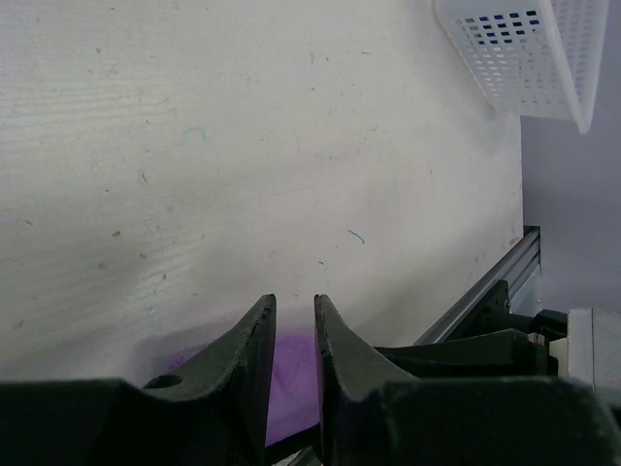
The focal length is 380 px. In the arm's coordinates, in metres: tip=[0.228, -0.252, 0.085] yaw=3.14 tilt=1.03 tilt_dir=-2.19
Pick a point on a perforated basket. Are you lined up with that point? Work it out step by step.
Perforated basket: at (531, 52)
Where the gripper would land if lowered straight down: (197, 273)
Gap right in the image ≈ 0.297 m
Gap up in the image ≈ 0.182 m
Image right, in the arm's axes = (cos(yaw), sin(yaw)) = (cos(3.14), sin(3.14)) = (-1.000, 0.002)
Image up, in the arm's axes = (-sin(yaw), cos(yaw)) = (-0.002, -1.000)
Move = gap right · image right + gap up · image up = 0.297 · (-1.000, 0.002) + 0.182 · (-0.002, -1.000) = (-0.297, -0.181) m
Goal = tip + move = (0.228, -0.252) + (-0.297, -0.181) = (-0.069, -0.433) m
Distance to move = √((-0.297)² + (-0.181)²) = 0.348 m
Lined up (within 0.02 m)? 0.348 ≥ 0.02, so no
